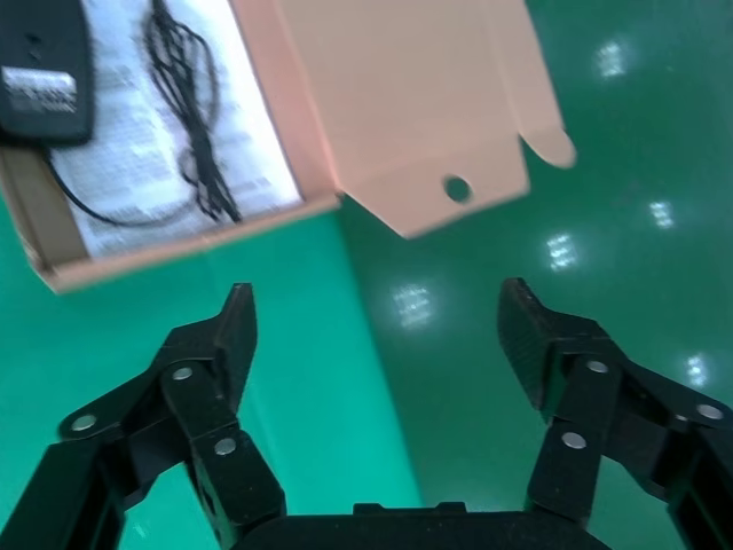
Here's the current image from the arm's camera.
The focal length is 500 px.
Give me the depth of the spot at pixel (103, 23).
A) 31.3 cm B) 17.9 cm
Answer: A
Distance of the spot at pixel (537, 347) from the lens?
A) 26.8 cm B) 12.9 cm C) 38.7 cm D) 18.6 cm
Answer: B
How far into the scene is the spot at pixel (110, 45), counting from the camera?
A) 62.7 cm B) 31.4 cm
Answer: B
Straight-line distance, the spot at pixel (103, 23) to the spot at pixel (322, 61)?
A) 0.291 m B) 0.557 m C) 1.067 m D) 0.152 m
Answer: D
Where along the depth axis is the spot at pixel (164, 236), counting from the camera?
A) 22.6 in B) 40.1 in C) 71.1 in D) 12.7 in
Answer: D
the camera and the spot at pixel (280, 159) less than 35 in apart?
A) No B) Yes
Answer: B
